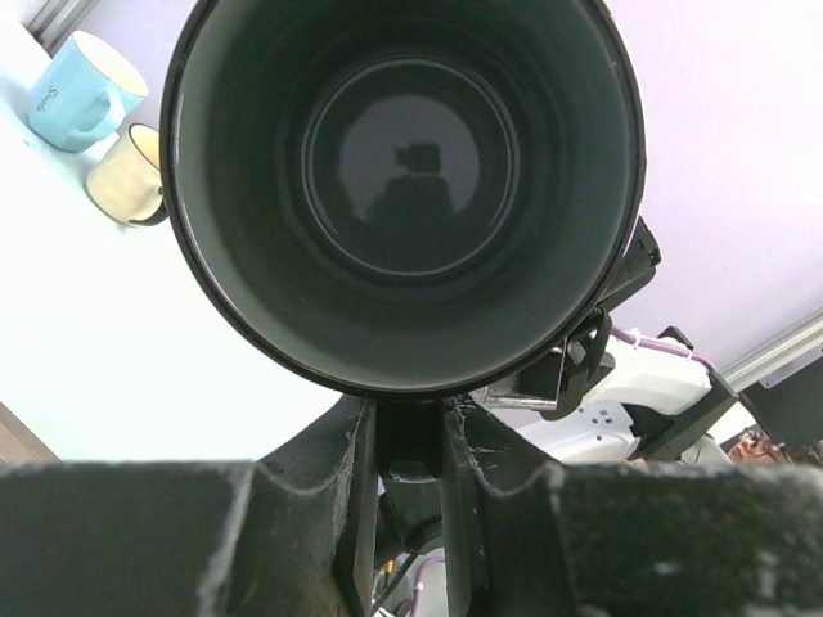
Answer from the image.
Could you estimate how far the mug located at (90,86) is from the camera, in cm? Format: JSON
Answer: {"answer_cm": 52.0}
